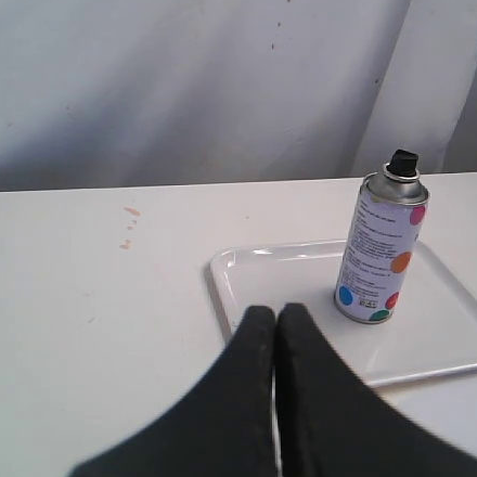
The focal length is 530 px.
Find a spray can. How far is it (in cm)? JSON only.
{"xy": [382, 254], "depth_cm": 48.7}
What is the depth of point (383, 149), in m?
0.97
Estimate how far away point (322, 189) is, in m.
0.79
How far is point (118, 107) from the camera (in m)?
0.79
